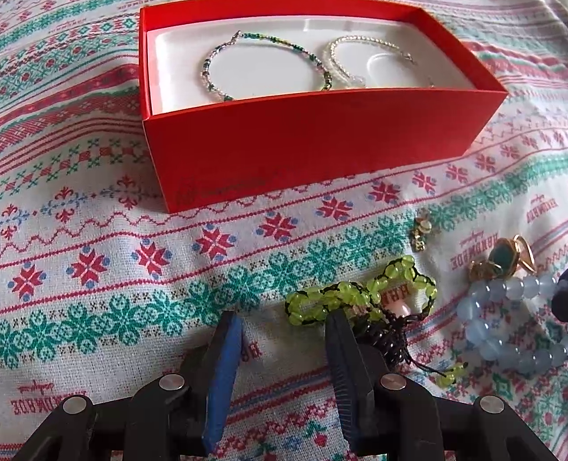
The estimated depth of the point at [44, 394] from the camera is 0.09 metres.
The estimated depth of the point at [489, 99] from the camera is 0.14 metres.
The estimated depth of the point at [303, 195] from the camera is 0.15 metres.
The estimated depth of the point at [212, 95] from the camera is 0.13 metres.
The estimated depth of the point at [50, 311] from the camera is 0.10 metres.
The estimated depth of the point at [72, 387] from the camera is 0.09 metres.
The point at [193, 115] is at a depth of 0.10 metres.
